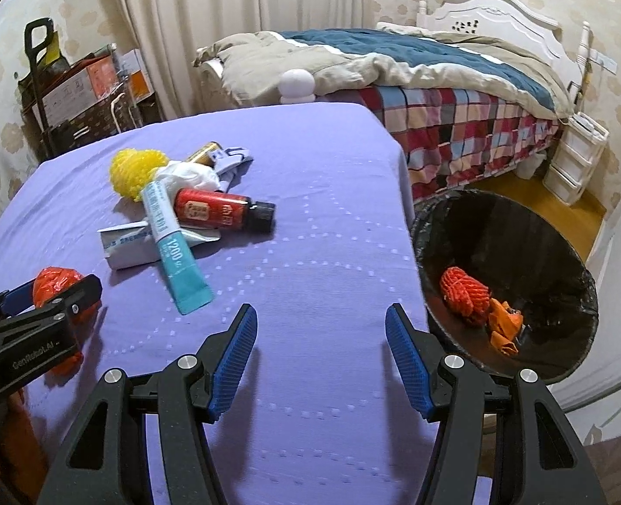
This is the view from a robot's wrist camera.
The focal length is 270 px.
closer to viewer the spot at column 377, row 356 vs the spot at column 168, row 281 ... the spot at column 377, row 356
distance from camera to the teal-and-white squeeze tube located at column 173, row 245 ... 151 mm
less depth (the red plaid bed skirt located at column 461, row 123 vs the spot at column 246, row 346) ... the spot at column 246, row 346
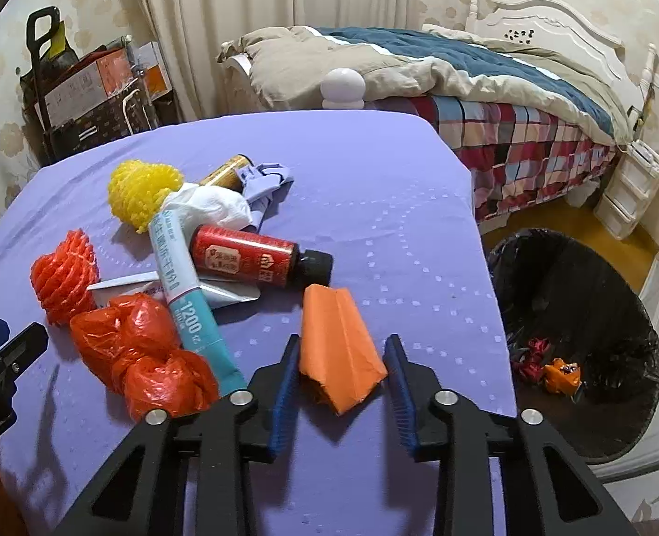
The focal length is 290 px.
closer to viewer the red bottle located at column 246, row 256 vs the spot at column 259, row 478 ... the spot at column 259, row 478
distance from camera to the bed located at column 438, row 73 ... 375 mm
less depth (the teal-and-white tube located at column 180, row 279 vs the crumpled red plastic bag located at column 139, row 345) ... the crumpled red plastic bag
